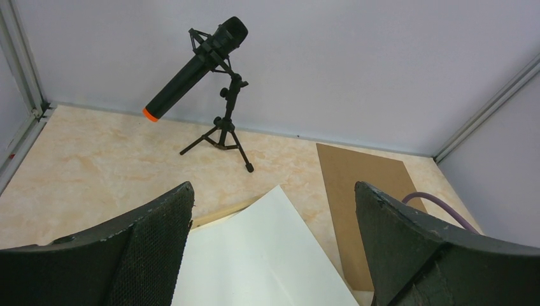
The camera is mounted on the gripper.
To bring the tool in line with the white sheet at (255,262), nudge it left.
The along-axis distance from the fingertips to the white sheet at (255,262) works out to 9.0 cm.
